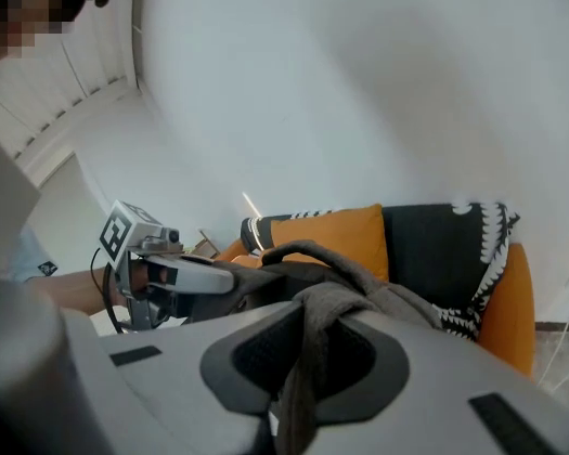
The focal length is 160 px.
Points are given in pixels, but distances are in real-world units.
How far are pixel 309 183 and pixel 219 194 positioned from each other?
1.177 m

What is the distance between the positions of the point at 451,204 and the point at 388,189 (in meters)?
0.172

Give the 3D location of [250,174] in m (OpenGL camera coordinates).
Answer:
(-0.193, 0.292, -0.893)

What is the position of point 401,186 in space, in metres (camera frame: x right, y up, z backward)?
(0.311, 0.107, -0.362)

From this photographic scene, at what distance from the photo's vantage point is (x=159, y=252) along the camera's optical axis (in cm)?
19.4

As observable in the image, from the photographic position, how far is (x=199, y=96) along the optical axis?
0.741m

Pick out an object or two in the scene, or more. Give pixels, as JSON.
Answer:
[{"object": "backpack", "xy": [376, 287]}]

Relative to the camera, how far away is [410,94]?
0.214m

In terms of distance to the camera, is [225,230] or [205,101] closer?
[205,101]

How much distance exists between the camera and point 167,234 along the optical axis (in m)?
0.217

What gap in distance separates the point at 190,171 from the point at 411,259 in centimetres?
220.3

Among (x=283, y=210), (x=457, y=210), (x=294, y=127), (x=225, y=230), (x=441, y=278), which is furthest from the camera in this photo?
(x=225, y=230)

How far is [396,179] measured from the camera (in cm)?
36.0

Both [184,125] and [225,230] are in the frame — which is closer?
[184,125]

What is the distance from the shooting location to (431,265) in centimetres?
32.1

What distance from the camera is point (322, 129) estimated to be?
423mm

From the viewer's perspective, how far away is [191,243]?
6.081 feet

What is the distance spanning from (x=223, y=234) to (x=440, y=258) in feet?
6.846
